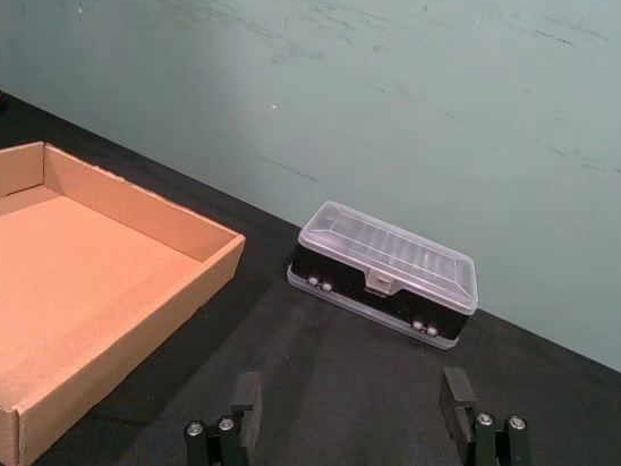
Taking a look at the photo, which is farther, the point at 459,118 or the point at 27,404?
the point at 459,118

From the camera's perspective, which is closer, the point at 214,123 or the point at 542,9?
the point at 542,9

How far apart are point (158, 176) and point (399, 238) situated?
0.264 m

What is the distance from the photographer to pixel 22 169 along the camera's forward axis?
373 millimetres

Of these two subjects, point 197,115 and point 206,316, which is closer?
point 206,316

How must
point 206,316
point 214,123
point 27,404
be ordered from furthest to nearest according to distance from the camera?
point 214,123 > point 206,316 > point 27,404

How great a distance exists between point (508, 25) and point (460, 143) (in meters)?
0.163

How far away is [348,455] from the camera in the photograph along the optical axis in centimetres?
25.9

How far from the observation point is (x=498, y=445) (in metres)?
0.131

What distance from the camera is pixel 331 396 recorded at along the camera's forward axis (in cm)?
29.4

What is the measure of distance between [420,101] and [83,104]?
25.29 inches

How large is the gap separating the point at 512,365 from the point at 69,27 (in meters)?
0.897

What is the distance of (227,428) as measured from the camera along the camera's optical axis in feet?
0.440

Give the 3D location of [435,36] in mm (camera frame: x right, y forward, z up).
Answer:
(173, 609, 271)

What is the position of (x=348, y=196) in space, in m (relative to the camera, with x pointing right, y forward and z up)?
(0.063, 0.741, 0.060)

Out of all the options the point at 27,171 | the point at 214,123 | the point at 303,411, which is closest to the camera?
the point at 303,411

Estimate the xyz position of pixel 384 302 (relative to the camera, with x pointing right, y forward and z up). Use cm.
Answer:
(6.2, 37.0, -5.7)

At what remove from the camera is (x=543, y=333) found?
2.323 ft

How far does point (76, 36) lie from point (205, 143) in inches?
12.36

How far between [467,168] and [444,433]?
1.474 ft

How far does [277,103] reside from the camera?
724mm

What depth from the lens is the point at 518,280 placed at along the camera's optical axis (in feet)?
2.262

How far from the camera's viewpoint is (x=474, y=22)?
0.585 meters
